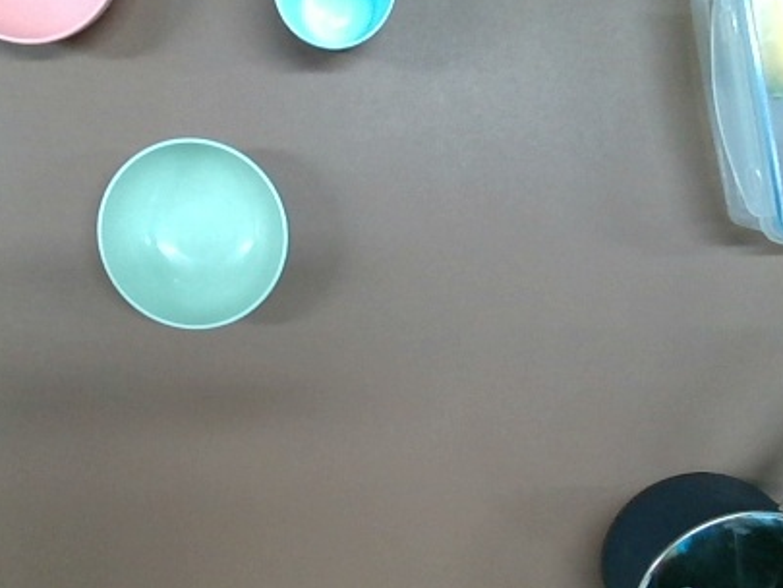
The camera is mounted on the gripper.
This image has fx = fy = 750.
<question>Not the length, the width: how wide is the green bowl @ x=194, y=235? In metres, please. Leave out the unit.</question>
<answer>0.135</answer>
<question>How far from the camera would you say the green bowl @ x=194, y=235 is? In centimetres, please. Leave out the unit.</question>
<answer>56.9</answer>
